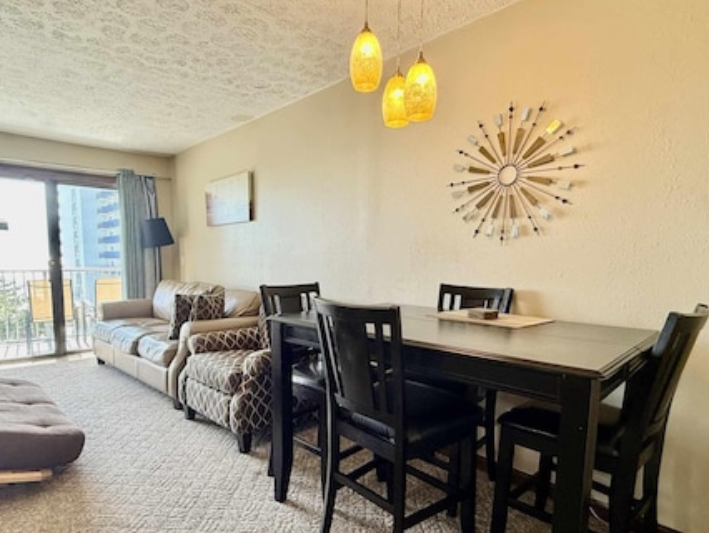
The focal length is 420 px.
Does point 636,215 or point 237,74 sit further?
point 237,74

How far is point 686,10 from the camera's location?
1.82 metres

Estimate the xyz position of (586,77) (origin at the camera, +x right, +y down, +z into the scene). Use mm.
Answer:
(1057, -848, 2073)

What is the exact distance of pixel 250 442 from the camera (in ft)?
8.07

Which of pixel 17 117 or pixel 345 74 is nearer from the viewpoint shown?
pixel 345 74

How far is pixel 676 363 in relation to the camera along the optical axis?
51.2 inches

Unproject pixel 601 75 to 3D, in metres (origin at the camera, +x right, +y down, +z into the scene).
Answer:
(1.10, -0.84, 2.03)

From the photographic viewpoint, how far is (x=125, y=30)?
2544mm

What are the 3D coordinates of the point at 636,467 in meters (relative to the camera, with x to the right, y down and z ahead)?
(0.86, 0.63, 1.27)

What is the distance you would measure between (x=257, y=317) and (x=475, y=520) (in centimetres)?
240

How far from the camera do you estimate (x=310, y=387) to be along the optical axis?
1974 millimetres

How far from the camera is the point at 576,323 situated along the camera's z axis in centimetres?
195

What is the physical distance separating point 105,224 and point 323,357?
489 cm

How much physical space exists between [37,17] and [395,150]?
2157 mm

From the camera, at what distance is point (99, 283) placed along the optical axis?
5308 millimetres

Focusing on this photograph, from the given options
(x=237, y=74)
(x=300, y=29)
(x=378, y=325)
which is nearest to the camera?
(x=378, y=325)

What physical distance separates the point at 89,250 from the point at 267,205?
287cm

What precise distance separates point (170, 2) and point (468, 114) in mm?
1687

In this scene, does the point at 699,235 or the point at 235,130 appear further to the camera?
the point at 235,130

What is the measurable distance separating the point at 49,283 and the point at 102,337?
121cm

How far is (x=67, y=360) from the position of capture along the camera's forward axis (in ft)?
15.2

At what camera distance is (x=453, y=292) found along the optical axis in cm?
235

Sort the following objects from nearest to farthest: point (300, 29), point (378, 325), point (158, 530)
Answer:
point (378, 325) < point (158, 530) < point (300, 29)
